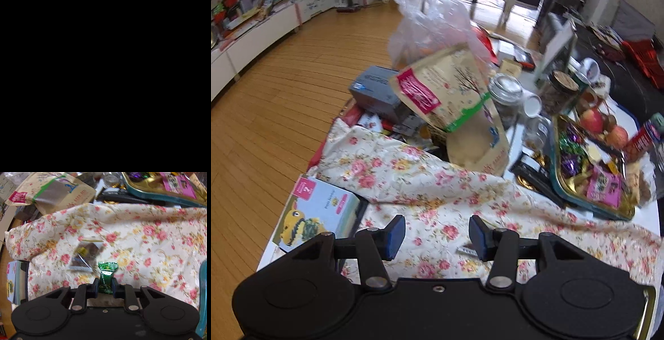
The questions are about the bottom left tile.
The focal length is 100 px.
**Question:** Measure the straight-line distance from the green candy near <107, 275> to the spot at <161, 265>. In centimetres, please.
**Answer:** about 10.5cm

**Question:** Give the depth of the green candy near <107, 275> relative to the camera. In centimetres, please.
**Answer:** about 14.0cm

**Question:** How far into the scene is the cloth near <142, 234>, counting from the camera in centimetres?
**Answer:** about 18.5cm

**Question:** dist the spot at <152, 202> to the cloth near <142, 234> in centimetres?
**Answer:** about 8.5cm

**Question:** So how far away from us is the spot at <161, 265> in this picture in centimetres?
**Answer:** about 15.8cm

